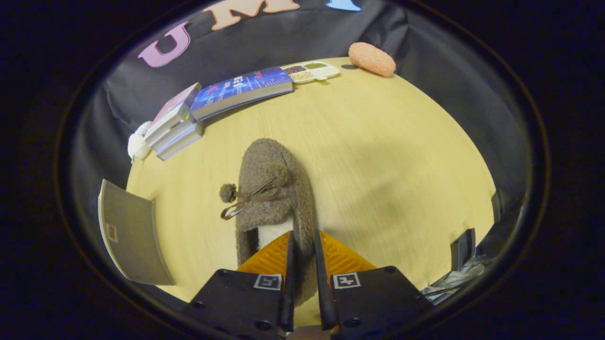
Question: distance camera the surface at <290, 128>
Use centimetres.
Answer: 28.8

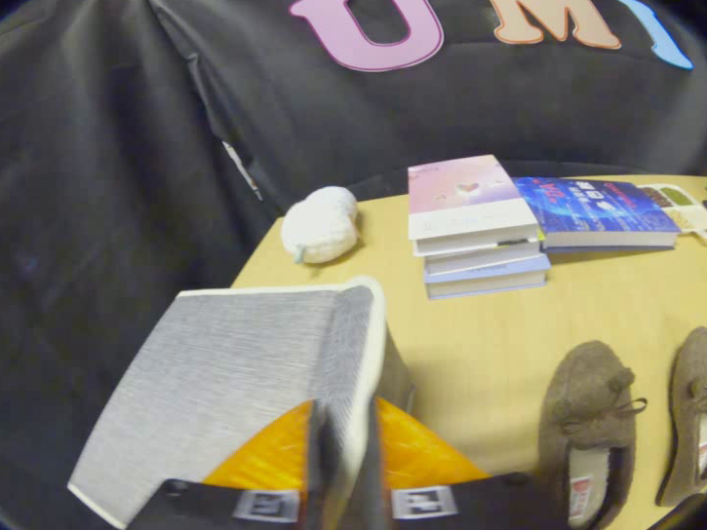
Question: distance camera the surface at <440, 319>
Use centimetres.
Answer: 39.5

